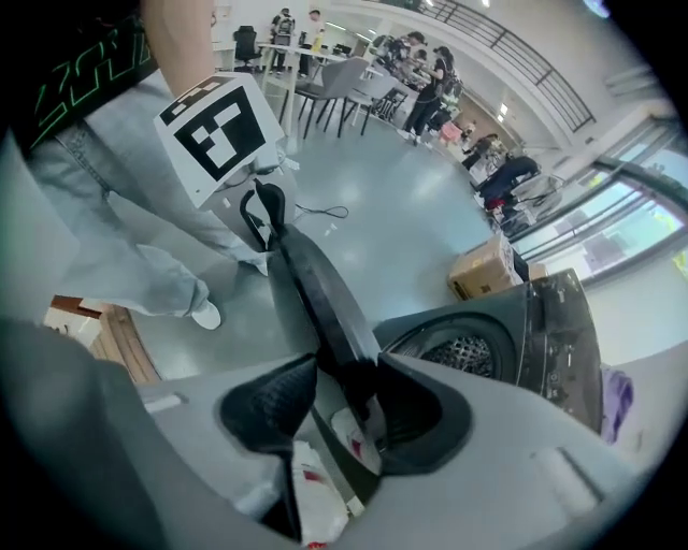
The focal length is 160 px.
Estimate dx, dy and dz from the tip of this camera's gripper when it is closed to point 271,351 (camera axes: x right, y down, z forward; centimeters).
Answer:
(-34.2, 30.9, 57.5)

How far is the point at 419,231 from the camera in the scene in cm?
133.2

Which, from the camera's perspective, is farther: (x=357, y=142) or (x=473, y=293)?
(x=357, y=142)

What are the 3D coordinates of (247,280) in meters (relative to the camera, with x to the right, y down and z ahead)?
(-0.499, 0.031, 0.752)

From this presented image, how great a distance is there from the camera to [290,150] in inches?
45.86

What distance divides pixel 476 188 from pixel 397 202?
2.820 m

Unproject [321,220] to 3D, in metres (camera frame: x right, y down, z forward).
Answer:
(-0.154, -0.352, 1.015)

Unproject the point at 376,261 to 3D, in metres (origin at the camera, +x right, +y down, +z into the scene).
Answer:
(0.205, -0.088, 1.056)

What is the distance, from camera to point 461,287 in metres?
1.175

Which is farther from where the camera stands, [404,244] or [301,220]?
[404,244]

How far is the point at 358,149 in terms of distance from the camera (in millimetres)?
1497

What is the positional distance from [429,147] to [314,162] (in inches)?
108.06

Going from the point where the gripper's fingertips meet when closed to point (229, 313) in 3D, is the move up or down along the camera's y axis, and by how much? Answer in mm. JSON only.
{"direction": "down", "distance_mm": 131}

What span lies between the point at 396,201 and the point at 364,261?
2.474ft

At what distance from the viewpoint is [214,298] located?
66.6 cm

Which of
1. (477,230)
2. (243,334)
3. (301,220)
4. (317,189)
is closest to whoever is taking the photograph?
(243,334)

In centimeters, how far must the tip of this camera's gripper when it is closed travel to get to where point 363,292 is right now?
84.7

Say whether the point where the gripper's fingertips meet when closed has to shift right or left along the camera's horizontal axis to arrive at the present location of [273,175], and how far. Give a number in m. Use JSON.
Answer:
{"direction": "left", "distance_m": 0.071}

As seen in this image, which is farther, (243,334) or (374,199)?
(374,199)

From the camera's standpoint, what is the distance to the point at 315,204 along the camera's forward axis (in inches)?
41.08

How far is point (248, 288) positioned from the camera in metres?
0.747

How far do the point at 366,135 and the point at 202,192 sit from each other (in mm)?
2401

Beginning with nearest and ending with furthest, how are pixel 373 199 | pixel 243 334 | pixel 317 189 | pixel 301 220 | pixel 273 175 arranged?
pixel 273 175, pixel 243 334, pixel 301 220, pixel 317 189, pixel 373 199

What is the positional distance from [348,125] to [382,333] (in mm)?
2461

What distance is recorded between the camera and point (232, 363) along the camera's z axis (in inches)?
23.88

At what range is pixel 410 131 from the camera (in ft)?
7.457

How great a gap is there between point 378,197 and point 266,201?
4.295 ft
